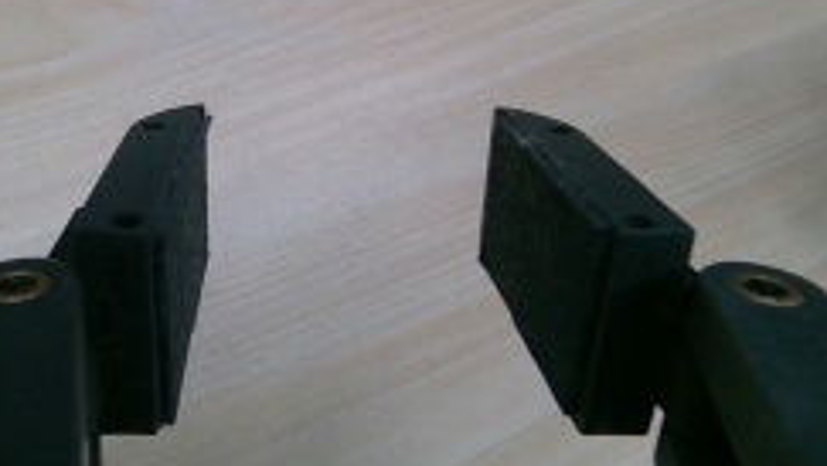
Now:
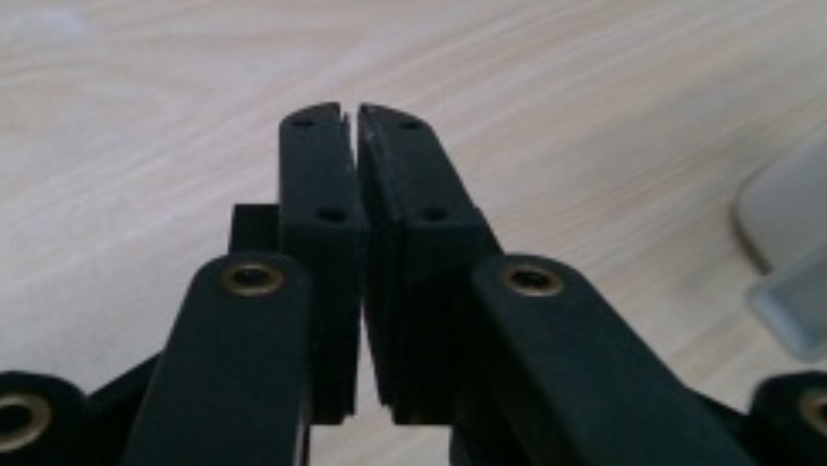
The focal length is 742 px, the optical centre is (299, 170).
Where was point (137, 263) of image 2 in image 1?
[240, 142]
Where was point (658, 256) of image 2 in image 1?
[775, 183]
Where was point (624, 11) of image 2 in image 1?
out of view
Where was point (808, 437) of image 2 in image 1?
on the gripper
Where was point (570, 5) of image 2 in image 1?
out of view
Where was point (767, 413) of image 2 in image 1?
on the gripper
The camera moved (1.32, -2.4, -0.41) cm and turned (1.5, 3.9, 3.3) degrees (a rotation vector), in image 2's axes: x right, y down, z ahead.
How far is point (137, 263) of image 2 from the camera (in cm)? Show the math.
In image 1: (240, 142)
Lens distortion: small
With the camera's turn undone = (240, 142) rotated by (-1.5, -3.9, -3.3) degrees = (188, 166)
Disparity in y = 166 − 263 = -97 px
Pixels from centre = 166 − 170 = -4 px
Depth = (focal length × move down − pixels from centre × move ahead) ÷ disparity = (742 × (-2.4) − (-4) × (-0.41)) ÷ (-97) = (-1780.8 − 1.64) ÷ (-97) = -1782.44 ÷ (-97) = 18.4 cm
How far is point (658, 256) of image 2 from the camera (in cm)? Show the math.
In image 1: (775, 183)
Lens distortion: small
With the camera's turn undone = (775, 183) rotated by (-1.5, -3.9, -3.3) degrees = (707, 177)
Disparity in y = 177 − 256 = -79 px
Pixels from centre = 177 − 170 = 7 px
Depth = (focal length × move down − pixels from centre × move ahead) ÷ disparity = (742 × (-2.4) − 7 × (-0.41)) ÷ (-79) = (-1780.8 − (-2.87)) ÷ (-79) = -1777.93 ÷ (-79) = 22.5 cm
